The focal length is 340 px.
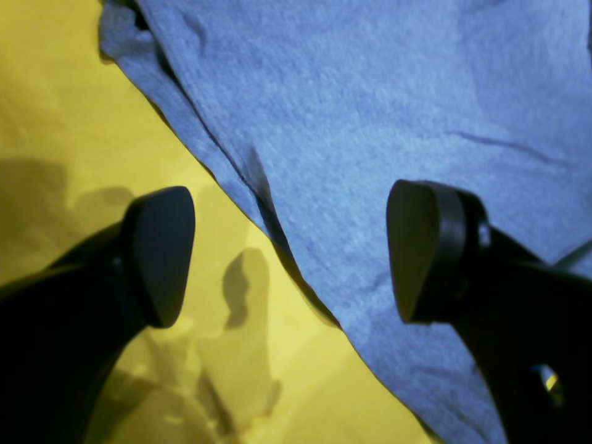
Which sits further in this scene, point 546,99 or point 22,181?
point 546,99

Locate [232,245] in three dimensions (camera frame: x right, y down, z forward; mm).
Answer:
(-37, 14, 193)

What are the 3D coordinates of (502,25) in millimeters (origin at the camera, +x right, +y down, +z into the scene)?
(190, -180, 306)

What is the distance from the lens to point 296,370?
19.9 cm

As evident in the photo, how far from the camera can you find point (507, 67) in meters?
0.303

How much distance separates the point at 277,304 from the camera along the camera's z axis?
0.198 meters

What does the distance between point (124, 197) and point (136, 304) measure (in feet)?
0.382

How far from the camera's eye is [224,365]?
0.183m

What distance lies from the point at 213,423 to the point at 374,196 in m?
0.166

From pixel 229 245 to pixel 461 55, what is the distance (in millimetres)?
252

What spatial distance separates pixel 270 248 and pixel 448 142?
0.560 ft

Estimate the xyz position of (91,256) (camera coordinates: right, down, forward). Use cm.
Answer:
(-4.2, 0.7, 6.8)

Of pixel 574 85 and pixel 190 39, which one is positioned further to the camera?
pixel 574 85

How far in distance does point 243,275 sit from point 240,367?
0.051 m

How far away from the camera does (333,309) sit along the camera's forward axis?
20.8cm

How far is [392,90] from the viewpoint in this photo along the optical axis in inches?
9.64

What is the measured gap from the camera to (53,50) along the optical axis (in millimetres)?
177

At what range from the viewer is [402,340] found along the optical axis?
0.227 meters

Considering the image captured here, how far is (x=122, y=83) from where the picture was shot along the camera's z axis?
0.185m

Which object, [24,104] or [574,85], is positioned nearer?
[24,104]

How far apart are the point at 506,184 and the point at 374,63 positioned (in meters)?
0.156
